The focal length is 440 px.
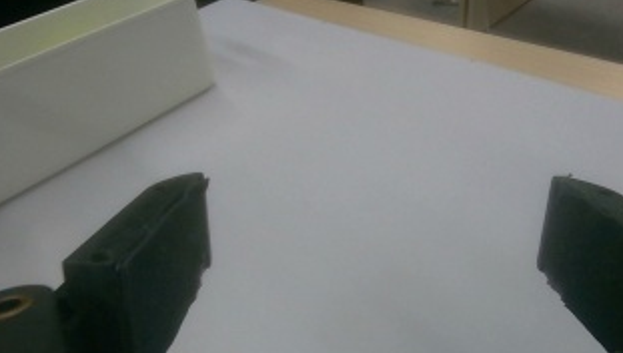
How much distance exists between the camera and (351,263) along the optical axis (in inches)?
10.17

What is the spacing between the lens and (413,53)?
43.7 centimetres

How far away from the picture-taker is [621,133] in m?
0.302

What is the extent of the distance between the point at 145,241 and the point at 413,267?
202 millimetres

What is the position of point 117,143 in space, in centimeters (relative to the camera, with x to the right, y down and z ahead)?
(-17.0, -2.9, 39.1)

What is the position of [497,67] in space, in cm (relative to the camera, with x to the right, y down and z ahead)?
(17.2, -10.1, 39.1)

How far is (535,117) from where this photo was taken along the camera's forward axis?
331 mm

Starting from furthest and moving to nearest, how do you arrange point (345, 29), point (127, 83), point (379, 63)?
point (345, 29) > point (379, 63) > point (127, 83)

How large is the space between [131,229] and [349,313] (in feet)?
0.592

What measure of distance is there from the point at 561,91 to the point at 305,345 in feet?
0.959

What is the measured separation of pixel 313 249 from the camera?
0.271 metres

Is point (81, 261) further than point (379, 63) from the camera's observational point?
No

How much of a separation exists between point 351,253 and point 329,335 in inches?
2.09

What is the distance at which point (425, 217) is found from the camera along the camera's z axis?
0.901ft

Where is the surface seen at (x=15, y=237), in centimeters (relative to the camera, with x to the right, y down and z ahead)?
(-21.1, 4.3, 32.1)

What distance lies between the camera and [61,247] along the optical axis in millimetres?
307

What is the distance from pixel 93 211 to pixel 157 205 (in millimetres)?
281

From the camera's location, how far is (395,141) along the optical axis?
0.336m

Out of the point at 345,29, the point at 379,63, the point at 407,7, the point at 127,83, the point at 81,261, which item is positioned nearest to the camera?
the point at 81,261

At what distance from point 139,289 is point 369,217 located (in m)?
0.223

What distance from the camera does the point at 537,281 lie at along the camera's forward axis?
0.752 ft

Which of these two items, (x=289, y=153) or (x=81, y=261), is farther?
(x=289, y=153)

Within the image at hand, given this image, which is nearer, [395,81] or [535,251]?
[535,251]
